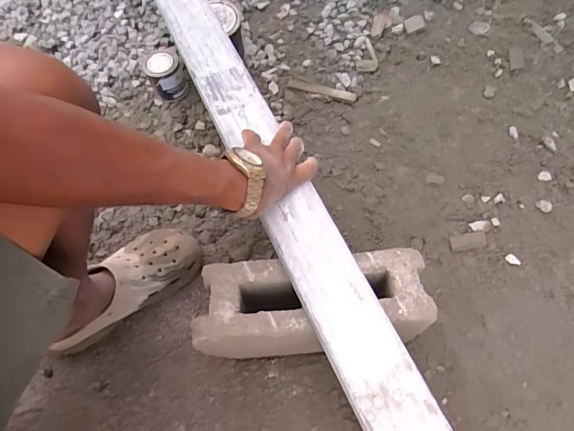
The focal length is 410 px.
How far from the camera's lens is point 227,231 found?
78.1 cm

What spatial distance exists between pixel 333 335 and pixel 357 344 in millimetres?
27

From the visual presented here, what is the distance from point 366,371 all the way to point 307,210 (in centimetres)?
19.9

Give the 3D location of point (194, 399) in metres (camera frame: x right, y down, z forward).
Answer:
(-0.142, 0.283, 0.636)

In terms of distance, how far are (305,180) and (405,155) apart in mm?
381

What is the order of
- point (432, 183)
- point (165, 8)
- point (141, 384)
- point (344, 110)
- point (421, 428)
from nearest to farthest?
1. point (421, 428)
2. point (141, 384)
3. point (165, 8)
4. point (432, 183)
5. point (344, 110)

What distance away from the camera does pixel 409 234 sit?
2.489 feet

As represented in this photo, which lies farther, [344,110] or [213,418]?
[344,110]

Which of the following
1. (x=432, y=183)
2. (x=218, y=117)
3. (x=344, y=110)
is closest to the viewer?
(x=218, y=117)

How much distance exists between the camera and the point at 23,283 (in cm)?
37.3

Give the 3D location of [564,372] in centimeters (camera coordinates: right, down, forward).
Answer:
(41.7, 23.6, 62.4)

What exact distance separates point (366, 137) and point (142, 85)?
505mm

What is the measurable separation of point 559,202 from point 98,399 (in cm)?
83.8

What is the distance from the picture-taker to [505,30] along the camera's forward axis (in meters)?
0.975

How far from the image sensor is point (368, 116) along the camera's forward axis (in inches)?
34.94

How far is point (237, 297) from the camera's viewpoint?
0.522m

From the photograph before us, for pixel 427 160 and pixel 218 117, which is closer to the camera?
pixel 218 117

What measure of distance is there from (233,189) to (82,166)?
0.156 meters

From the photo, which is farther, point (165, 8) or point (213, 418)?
point (165, 8)

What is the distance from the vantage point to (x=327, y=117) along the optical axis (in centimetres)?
88.1

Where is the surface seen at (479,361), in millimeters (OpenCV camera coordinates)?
(294, 224, 635)

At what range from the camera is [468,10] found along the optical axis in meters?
0.980

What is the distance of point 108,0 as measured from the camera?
3.495 ft
